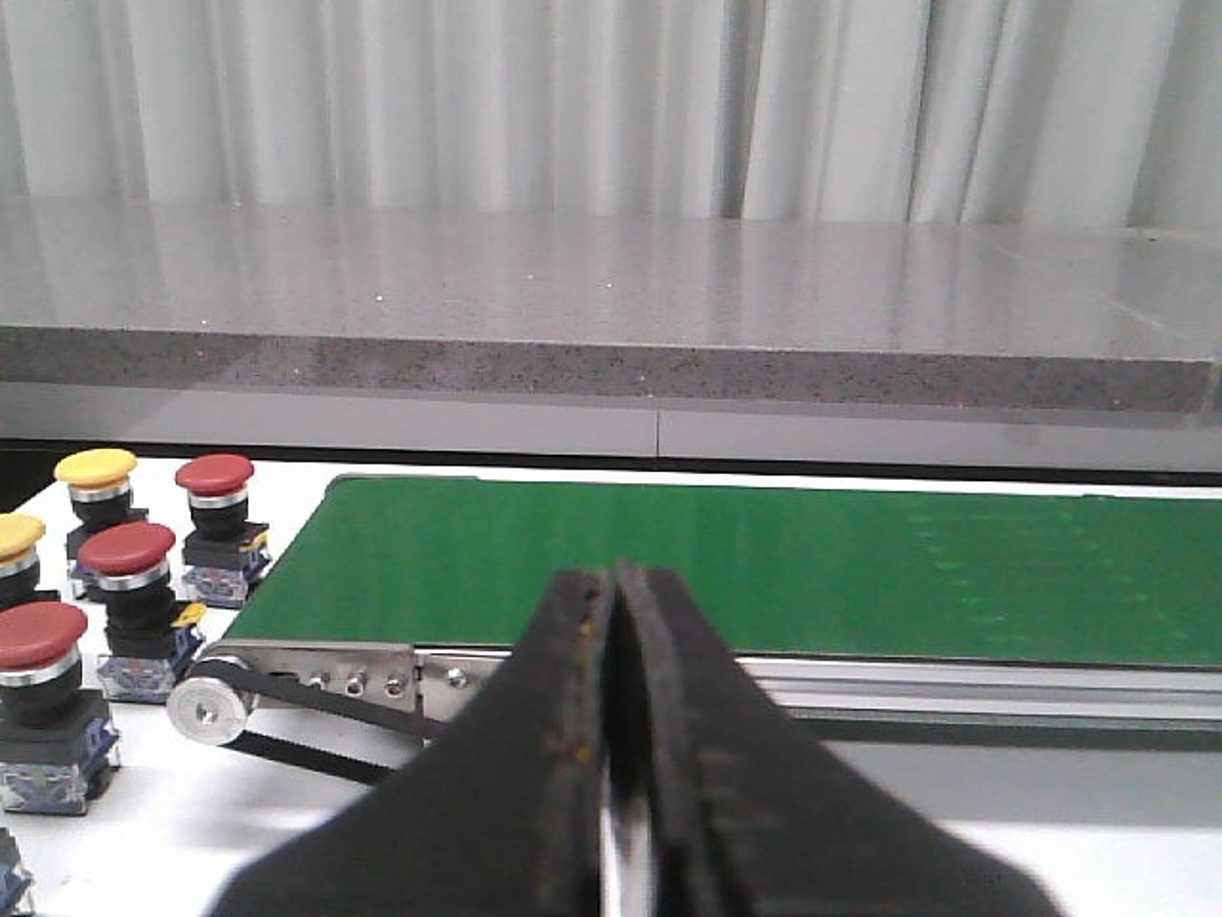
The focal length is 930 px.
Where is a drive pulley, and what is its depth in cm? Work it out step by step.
Location: (207, 709)
Edge pixels: (168, 699), (247, 722)
Size in pixels = sqrt((247 - 168)**2 + (722 - 699)**2) = 82 px
Physical size ~ 2.8 cm
Distance from the camera = focal length * physical size / size in pixels = 930 * 2.8 / 82 = 31.8 cm
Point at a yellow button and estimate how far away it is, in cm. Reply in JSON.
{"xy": [96, 469], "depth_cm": 47.9}
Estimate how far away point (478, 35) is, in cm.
114.9
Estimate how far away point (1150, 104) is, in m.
1.175
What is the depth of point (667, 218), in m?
1.238
